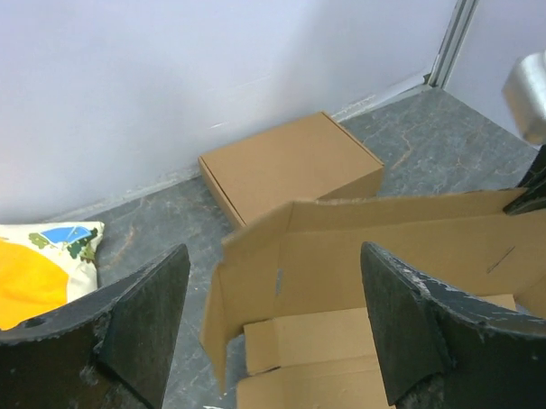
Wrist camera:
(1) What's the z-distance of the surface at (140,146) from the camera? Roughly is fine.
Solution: 57 cm
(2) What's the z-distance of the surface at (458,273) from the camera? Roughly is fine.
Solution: 39 cm
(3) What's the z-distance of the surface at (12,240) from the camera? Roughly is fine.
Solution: 49 cm
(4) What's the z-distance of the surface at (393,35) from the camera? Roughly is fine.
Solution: 71 cm
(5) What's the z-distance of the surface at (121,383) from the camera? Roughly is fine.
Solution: 8 cm
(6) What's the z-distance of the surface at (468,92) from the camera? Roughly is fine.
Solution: 83 cm
